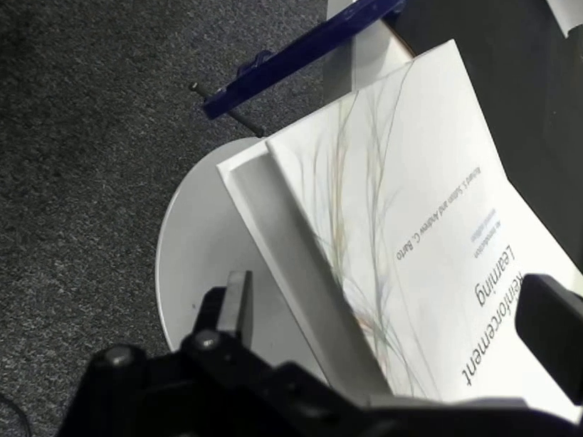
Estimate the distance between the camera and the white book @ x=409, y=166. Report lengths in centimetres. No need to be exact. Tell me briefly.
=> The camera depth at the white book @ x=409, y=166 is 24 centimeters.
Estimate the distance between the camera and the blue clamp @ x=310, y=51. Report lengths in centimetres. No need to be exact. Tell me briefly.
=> The camera depth at the blue clamp @ x=310, y=51 is 28 centimeters.
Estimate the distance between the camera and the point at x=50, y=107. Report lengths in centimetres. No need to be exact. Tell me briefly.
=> The camera depth at the point at x=50, y=107 is 88 centimeters.
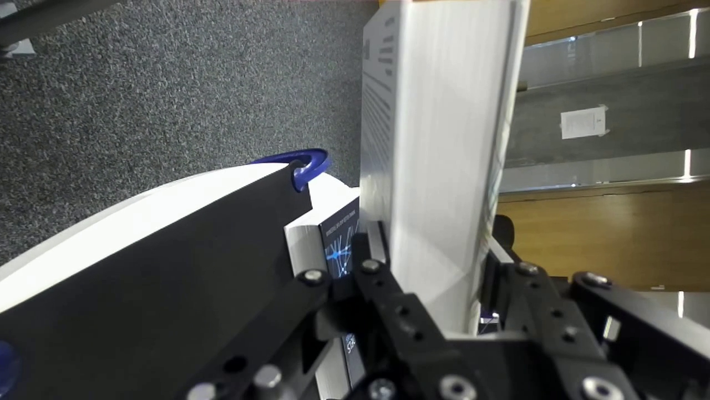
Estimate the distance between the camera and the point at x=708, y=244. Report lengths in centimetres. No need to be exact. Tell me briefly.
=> The camera depth at the point at x=708, y=244 is 334 centimeters.
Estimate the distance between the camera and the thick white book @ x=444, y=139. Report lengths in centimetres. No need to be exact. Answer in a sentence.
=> The camera depth at the thick white book @ x=444, y=139 is 13 centimeters.
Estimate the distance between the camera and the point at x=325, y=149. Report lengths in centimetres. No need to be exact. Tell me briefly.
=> The camera depth at the point at x=325, y=149 is 226 centimeters.
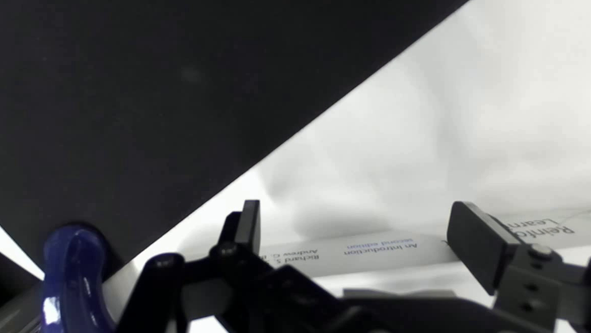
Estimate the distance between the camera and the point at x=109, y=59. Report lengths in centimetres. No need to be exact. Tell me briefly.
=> The camera depth at the point at x=109, y=59 is 16 centimeters.
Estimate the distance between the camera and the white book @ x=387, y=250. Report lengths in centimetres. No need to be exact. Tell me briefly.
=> The camera depth at the white book @ x=387, y=250 is 17 centimeters.
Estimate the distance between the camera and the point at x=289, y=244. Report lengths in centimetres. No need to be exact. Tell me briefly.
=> The camera depth at the point at x=289, y=244 is 18 centimeters.
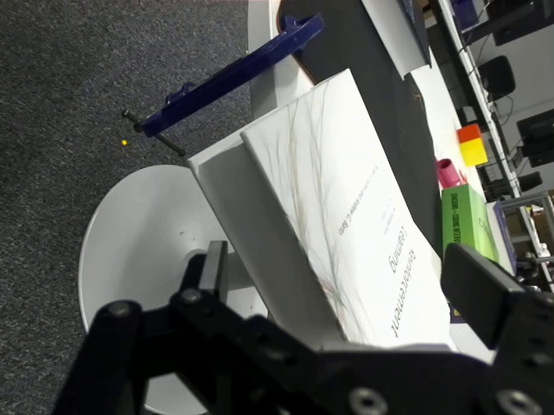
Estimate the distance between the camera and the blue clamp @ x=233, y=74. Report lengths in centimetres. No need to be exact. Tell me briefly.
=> The camera depth at the blue clamp @ x=233, y=74 is 27 centimeters.
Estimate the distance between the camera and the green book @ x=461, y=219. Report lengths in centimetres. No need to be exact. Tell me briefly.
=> The camera depth at the green book @ x=461, y=219 is 59 centimeters.
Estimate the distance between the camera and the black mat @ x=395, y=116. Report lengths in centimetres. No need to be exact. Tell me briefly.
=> The camera depth at the black mat @ x=395, y=116 is 55 centimeters.
